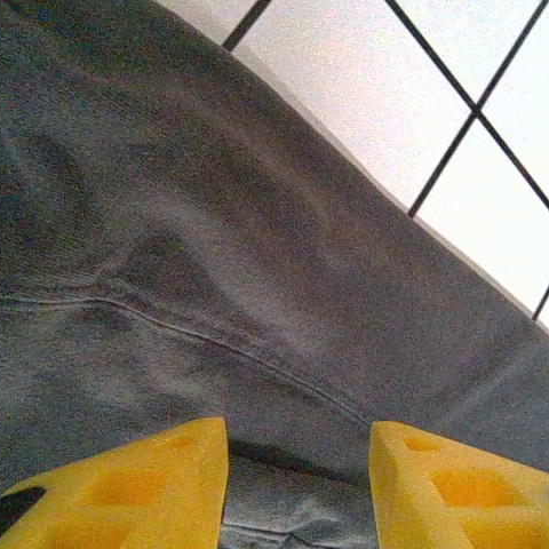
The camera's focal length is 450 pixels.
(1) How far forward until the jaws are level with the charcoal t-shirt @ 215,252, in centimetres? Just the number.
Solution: 7.3
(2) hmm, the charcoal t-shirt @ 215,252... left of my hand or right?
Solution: left
